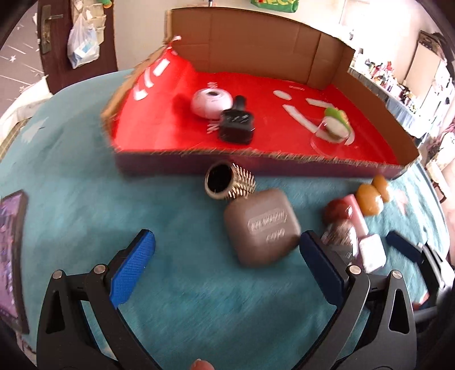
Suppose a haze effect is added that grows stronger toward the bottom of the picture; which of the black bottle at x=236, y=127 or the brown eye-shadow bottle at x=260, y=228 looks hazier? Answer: The brown eye-shadow bottle.
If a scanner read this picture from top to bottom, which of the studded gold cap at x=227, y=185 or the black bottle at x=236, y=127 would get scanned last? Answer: The studded gold cap.
